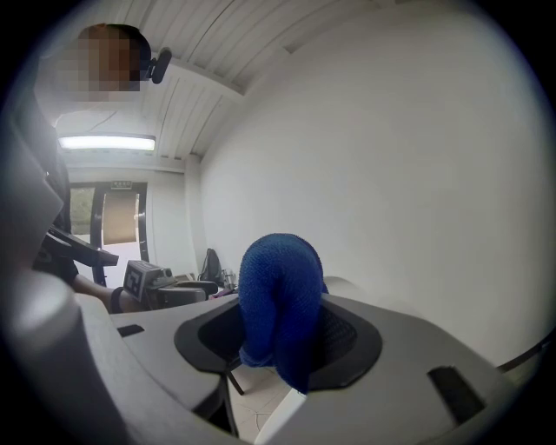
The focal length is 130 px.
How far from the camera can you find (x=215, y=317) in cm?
5.6

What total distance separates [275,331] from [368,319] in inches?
2.24

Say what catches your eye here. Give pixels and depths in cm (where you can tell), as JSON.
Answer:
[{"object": "blue cloth", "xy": [278, 288], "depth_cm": 7.0}, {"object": "white wall", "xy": [391, 157]}]

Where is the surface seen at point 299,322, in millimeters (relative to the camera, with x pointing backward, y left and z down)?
(-69, -13, 63)

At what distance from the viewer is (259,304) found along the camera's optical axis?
0.071 metres

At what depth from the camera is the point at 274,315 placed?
71 mm

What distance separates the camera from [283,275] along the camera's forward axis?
0.227 ft

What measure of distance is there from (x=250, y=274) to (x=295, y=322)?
42mm

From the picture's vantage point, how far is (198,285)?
0.811 feet

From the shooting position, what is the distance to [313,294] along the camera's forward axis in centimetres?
7.2

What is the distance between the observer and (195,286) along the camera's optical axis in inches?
9.73

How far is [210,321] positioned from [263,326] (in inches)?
1.33

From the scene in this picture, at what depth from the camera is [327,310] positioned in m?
0.066

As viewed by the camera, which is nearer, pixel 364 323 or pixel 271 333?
pixel 364 323

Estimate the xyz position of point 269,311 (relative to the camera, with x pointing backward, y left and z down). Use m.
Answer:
(-0.071, 0.005, 0.055)
